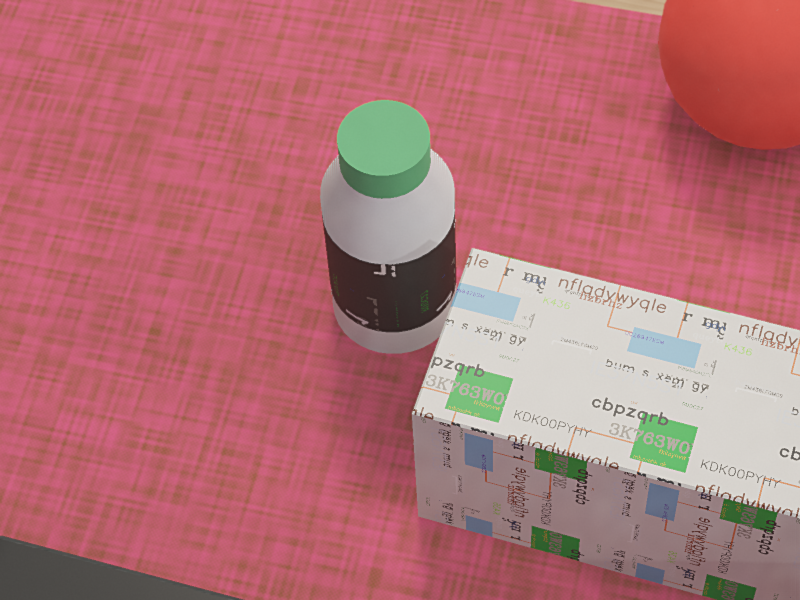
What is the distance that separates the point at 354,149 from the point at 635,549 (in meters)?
0.16

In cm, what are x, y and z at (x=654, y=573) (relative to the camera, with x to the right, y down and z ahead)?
(8.4, 9.0, 67.9)

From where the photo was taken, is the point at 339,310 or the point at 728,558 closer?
the point at 728,558

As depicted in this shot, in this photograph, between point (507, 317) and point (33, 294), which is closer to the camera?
point (507, 317)

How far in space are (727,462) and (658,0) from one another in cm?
140.7

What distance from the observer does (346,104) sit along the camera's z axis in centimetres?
79.4

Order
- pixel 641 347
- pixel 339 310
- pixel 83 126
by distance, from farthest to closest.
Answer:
pixel 83 126
pixel 339 310
pixel 641 347

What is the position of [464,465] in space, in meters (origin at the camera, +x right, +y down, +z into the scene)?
(0.021, 0.053, 0.657)

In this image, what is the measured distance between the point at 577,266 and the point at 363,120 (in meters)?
0.12

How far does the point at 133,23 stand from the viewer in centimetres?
81.9

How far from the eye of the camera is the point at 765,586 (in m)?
0.66

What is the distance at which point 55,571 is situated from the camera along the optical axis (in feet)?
2.25

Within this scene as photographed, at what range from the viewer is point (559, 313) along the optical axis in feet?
2.15

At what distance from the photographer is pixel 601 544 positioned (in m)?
0.67

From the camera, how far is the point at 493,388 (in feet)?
2.10

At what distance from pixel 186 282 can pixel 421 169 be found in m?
0.13

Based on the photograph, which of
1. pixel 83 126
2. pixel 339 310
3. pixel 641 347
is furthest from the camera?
pixel 83 126

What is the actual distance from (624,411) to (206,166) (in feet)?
0.73

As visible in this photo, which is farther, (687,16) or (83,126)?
(83,126)

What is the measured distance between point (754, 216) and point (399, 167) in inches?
6.64

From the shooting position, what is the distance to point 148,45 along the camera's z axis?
81.3 centimetres

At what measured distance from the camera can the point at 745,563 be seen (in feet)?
2.14

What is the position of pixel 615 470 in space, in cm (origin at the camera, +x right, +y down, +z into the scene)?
(6.6, 5.2, 62.7)
